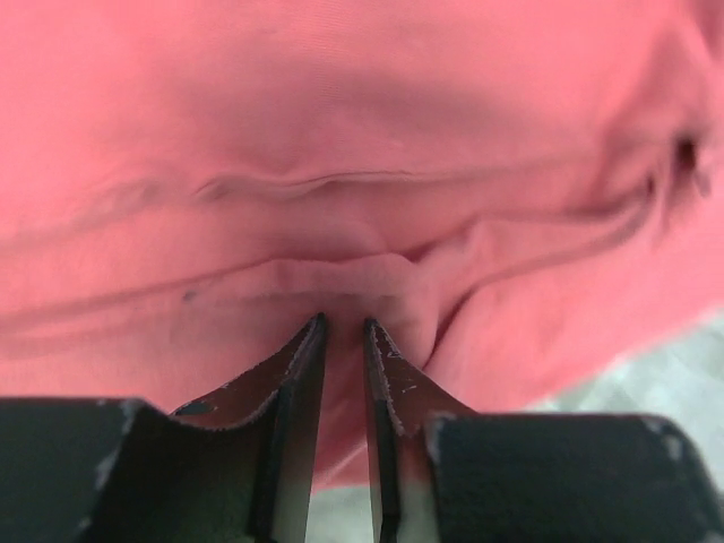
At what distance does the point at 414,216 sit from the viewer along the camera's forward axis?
151 mm

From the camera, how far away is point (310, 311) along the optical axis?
147 mm

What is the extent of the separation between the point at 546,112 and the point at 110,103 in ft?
0.447

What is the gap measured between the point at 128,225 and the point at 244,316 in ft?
0.141

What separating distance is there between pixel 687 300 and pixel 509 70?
149 millimetres

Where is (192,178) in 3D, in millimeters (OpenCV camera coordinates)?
(-46, -27, 122)

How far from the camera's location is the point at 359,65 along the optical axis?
0.427ft

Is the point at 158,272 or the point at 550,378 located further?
the point at 550,378

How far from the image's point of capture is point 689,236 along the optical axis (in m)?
0.192

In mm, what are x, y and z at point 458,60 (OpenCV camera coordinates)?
(31, -67, 138)

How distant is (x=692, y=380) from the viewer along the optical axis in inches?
10.42

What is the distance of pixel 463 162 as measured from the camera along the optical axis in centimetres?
14.9

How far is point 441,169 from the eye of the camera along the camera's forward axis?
0.147 meters

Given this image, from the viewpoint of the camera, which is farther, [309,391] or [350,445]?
[350,445]

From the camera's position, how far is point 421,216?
0.499 ft

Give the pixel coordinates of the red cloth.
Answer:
(339, 171)

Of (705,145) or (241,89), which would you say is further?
(705,145)

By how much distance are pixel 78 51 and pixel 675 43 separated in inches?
7.61
